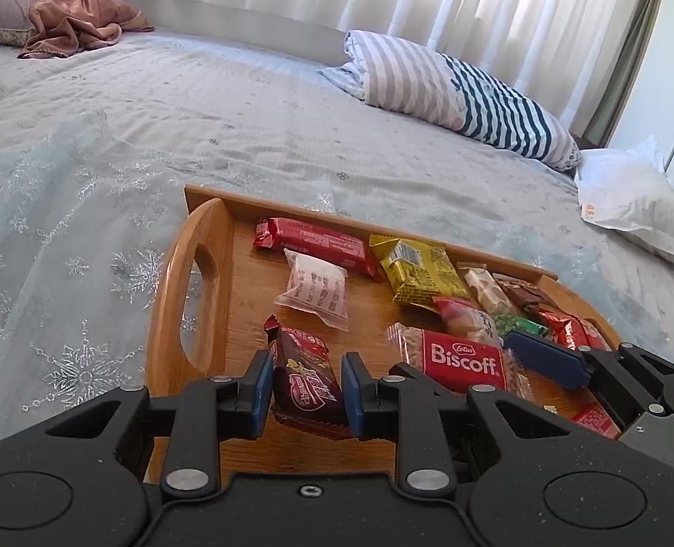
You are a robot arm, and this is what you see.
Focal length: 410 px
Prompt: Which is closer to the camera if you compare the wooden tray at 181,300 and the surface at 583,271?
Response: wooden tray at 181,300

Prompt: Checking: how far is the pale blue snowflake cloth at 0,267 from my camera right now? [millimetres] No need to be exact.
Response: 172

Prompt: In three-dimensional space, how far apart are the dark red snack bar at 305,383 and the surface at 405,450? [millimetres] No need to be exact.
Response: 71

Prompt: Of the dark red snack bar at 305,383 and the Biscoff packet at 464,363, which lies nearer to the camera?
Response: dark red snack bar

Prompt: Is the surface at 414,308 nearer the camera than the surface at 584,77 is? Answer yes or no.
Response: yes

